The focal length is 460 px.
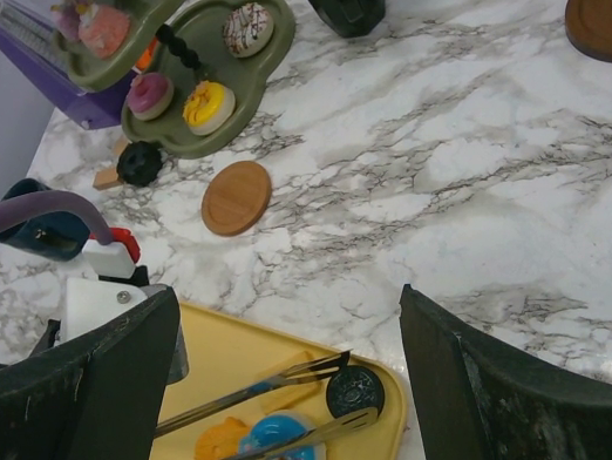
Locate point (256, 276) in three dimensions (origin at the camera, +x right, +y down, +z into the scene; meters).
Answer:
(-0.050, 0.046, 0.459)

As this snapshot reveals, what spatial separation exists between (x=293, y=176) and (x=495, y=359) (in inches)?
16.19

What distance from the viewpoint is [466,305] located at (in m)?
0.351

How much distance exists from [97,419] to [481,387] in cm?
7.5

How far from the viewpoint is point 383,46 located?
501mm

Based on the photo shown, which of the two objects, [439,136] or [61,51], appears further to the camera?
[61,51]

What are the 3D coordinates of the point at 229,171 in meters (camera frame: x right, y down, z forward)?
(-0.088, -0.066, 0.528)

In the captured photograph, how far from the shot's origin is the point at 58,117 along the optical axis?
0.806 metres

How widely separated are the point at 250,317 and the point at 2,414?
38.4 cm

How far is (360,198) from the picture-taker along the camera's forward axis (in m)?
0.436

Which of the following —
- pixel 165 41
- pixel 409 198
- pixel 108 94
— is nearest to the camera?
pixel 409 198

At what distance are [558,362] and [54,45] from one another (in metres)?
0.627

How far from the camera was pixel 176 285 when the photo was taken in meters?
0.507

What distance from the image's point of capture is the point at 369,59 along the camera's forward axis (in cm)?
50.3

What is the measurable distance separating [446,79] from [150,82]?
0.403m

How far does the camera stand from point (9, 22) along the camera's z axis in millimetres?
583

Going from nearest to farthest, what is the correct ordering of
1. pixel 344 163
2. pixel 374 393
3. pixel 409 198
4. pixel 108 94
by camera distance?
1. pixel 374 393
2. pixel 409 198
3. pixel 344 163
4. pixel 108 94

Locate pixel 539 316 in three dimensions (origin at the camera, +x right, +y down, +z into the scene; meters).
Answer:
(0.166, 0.061, 0.323)

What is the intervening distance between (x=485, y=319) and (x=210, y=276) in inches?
10.97

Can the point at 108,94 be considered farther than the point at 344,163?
Yes

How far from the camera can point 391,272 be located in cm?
39.1

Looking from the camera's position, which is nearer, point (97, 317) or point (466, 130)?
point (97, 317)

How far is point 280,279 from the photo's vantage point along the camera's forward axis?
1.455ft
